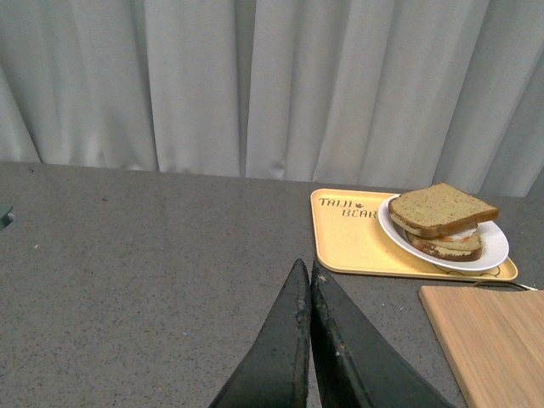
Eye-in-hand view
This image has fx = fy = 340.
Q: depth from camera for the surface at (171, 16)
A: 55.8 cm
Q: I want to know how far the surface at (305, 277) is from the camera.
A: 8.9 cm
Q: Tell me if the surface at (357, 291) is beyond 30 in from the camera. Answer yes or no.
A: no
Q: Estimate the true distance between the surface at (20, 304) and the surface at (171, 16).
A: 48.3 cm
